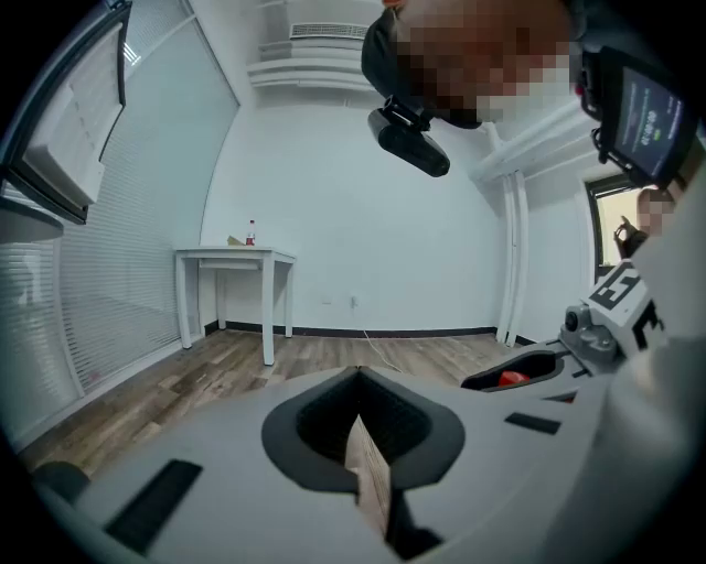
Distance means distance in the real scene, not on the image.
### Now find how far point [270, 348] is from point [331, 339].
0.63 m.

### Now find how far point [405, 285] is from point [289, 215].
1.28 m.

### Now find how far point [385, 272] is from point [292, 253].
0.87 m.

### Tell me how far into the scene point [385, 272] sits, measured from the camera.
1.57 m.

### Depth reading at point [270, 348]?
0.94 m.

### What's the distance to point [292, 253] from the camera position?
1.44 m.

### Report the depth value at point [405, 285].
1.60 m.

